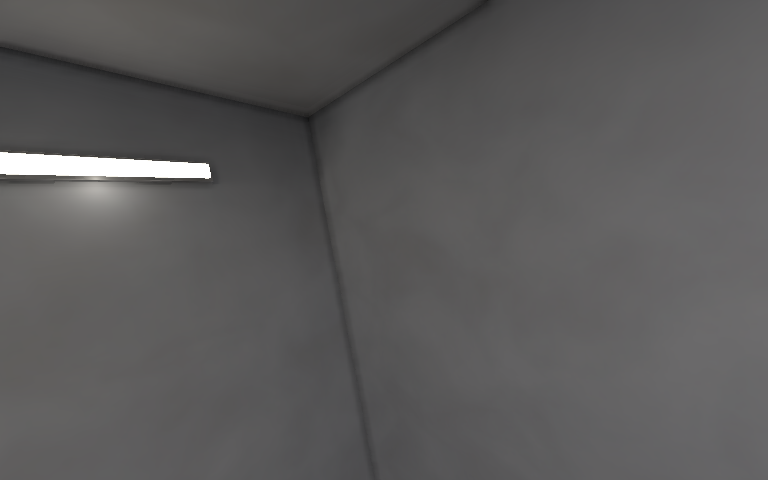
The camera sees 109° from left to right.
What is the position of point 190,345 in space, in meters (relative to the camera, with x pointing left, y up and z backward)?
(0.642, -0.350, -0.917)

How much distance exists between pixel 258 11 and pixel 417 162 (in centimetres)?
62.9

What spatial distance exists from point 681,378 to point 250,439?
133.6 centimetres

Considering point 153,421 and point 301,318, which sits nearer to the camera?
point 153,421

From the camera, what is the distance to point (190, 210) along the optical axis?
955 millimetres

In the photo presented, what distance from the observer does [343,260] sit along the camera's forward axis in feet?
4.517

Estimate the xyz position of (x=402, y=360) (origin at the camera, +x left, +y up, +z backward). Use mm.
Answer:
(-82, -537, -1232)

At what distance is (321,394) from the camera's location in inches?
50.47

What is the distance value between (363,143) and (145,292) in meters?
0.925

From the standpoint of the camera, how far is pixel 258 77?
987 millimetres

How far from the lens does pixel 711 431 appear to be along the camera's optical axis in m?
0.656

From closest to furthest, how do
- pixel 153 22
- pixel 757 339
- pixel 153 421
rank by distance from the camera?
pixel 757 339, pixel 153 22, pixel 153 421

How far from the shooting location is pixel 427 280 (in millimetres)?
1087

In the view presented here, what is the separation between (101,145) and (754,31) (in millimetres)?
1566

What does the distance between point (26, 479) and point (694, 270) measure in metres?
1.626

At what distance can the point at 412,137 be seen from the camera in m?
1.034

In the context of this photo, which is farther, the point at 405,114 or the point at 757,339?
the point at 405,114

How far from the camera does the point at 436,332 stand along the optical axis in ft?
3.602

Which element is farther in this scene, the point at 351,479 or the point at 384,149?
the point at 351,479

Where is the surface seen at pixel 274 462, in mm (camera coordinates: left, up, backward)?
(431, -875, -1088)

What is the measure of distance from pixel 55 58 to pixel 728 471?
198.9 cm

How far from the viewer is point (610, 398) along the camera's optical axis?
77.1cm

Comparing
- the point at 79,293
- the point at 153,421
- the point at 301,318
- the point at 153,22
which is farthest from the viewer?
the point at 301,318
